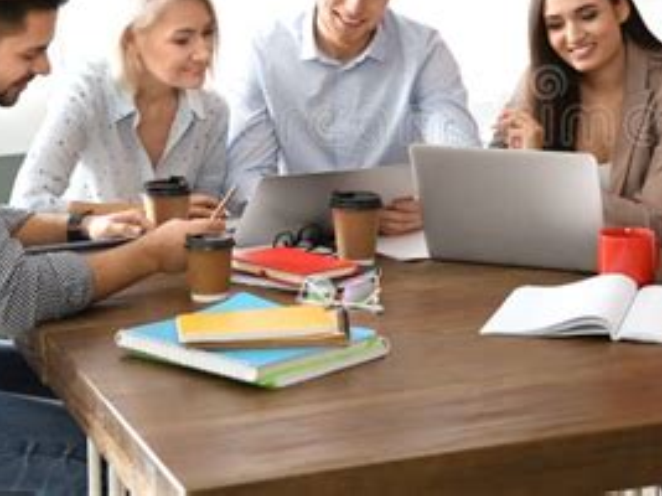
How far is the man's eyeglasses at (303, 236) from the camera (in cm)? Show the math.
Endpoints: (274, 238), (334, 239)
True span: about 10.9 cm
Span in the image = sqrt((334 - 274)^2 + (239 - 238)^2) = 60 px
Focal length: about 1670 px
Depth = focal length * true span / span in the image = 1670 * 10.9 / 60 = 303.4 cm
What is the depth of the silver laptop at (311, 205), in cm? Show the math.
Endpoints: (234, 221), (411, 168)
True span: about 33.2 cm
Span in the image = sqrt((411 - 234)^2 + (221 - 168)^2) = 185 px
Depth = focal length * true span / span in the image = 1670 * 33.2 / 185 = 299.7 cm
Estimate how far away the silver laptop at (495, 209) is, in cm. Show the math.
Endpoints: (418, 200), (603, 212)
True span: about 31.4 cm
Span in the image = sqrt((603 - 418)^2 + (212 - 200)^2) = 185 px
Depth = focal length * true span / span in the image = 1670 * 31.4 / 185 = 283.4 cm
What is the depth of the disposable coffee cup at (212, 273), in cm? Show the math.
Endpoints: (210, 233), (210, 303)
True span: about 10.9 cm
Span in the image = 303 - 233 = 70 px
Depth = focal length * true span / span in the image = 1670 * 10.9 / 70 = 260.0 cm
